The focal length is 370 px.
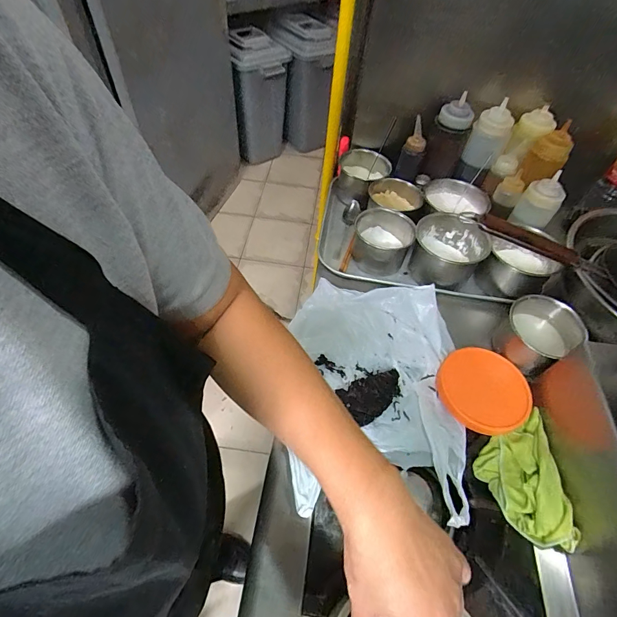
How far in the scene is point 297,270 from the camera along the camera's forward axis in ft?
5.703

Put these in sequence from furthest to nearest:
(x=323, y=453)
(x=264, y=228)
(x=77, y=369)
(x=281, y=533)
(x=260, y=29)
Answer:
(x=264, y=228), (x=260, y=29), (x=281, y=533), (x=323, y=453), (x=77, y=369)

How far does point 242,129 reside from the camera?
1878mm

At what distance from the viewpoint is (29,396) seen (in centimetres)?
15.9

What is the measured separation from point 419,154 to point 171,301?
2.279ft

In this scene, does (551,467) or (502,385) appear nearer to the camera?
(551,467)

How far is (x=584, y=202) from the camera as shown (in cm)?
80.9

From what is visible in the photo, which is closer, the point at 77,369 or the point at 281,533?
the point at 77,369

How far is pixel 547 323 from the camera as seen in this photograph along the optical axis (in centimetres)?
63.8

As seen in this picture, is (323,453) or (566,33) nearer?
(323,453)

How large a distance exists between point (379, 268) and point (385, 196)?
19.0cm

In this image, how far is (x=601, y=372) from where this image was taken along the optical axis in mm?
498

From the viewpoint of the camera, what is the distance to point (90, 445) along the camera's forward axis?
7.29 inches

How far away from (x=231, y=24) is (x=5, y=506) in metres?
1.842

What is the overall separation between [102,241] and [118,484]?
134mm

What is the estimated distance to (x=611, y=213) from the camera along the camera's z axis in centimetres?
71.1

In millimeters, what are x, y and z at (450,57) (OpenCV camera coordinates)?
(264, -467, 688)

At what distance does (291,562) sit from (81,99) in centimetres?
52.9

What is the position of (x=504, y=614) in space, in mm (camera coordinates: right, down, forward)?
(238, 371, 449)

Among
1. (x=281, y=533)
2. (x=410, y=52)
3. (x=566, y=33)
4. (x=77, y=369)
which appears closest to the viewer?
(x=77, y=369)

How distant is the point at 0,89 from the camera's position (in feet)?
0.487

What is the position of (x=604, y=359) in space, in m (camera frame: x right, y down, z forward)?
(0.400, 0.069, 0.500)

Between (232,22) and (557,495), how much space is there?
6.059 feet
